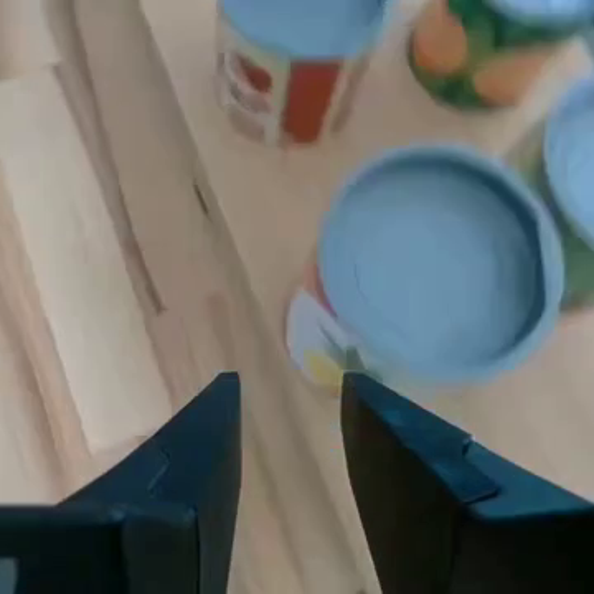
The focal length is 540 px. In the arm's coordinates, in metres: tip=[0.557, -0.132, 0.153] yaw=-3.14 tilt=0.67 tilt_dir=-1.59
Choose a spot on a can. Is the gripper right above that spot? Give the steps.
Can: pixel (424, 307)
Where the gripper would land: (260, 438)
Error right in the picture ≈ 0.038 m
Error up in the picture ≈ 0.027 m
Picture right, in the arm's axes = (cos(yaw), sin(yaw)) = (cos(-3.14), sin(-3.14)) = (-1.000, -0.002)
Picture up, in the arm's axes = (-sin(yaw), cos(yaw)) = (0.002, -1.000)
Move = error right × picture right + error up × picture up = 0.038 × (-1.000, -0.002) + 0.027 × (0.002, -1.000) = (-0.038, -0.027) m
New position = tip + move = (0.557, -0.132) + (-0.038, -0.027) = (0.519, -0.159) m
Distance to move = √((-0.038)² + (-0.027)²) = 0.047 m
Lined up (within 0.02 m)? 0.047 ≥ 0.02, so no
